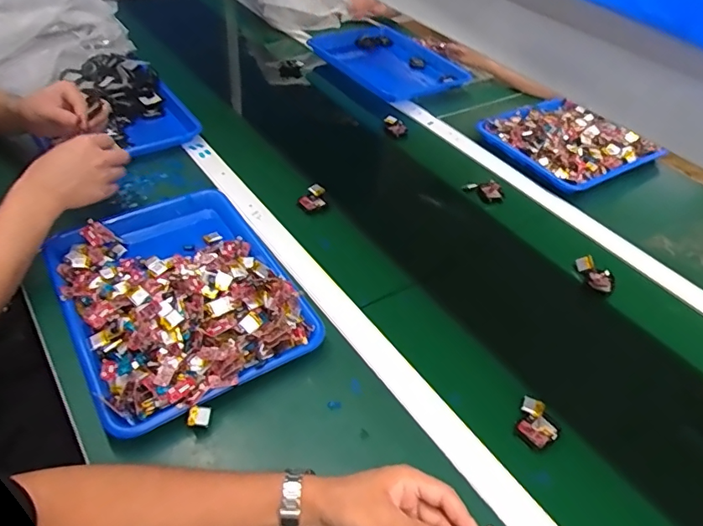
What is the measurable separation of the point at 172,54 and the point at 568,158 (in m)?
0.99

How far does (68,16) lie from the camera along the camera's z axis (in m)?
0.93

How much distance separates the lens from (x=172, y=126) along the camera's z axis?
0.89 m

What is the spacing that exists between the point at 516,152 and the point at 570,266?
10.37 inches

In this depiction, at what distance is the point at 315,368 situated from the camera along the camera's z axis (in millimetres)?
583

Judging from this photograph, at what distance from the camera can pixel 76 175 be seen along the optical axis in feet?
2.04

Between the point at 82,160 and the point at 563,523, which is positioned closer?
the point at 563,523

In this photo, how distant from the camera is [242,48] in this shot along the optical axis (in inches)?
58.52

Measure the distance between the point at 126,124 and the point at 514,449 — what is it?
0.80 m

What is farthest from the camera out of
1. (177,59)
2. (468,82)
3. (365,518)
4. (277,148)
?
(277,148)

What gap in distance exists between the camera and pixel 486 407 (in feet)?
1.83

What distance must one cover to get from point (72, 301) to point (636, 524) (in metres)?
0.64

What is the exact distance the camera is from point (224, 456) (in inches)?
19.87

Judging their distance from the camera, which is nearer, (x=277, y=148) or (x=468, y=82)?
(x=468, y=82)

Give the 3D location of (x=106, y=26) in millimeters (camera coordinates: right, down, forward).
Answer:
(-471, -454, 963)

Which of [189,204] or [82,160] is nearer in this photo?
[82,160]

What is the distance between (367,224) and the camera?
1.54 m

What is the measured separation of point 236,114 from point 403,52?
1.680ft

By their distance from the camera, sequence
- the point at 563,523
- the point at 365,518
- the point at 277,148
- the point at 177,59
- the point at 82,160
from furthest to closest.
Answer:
the point at 277,148 > the point at 177,59 > the point at 82,160 > the point at 563,523 > the point at 365,518

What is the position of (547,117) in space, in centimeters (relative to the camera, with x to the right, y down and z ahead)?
(37.1, -27.6, 95.6)

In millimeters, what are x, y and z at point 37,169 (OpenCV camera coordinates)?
(-376, -112, 601)

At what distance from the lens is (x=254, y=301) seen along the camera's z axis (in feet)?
1.93

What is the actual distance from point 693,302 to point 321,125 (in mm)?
995
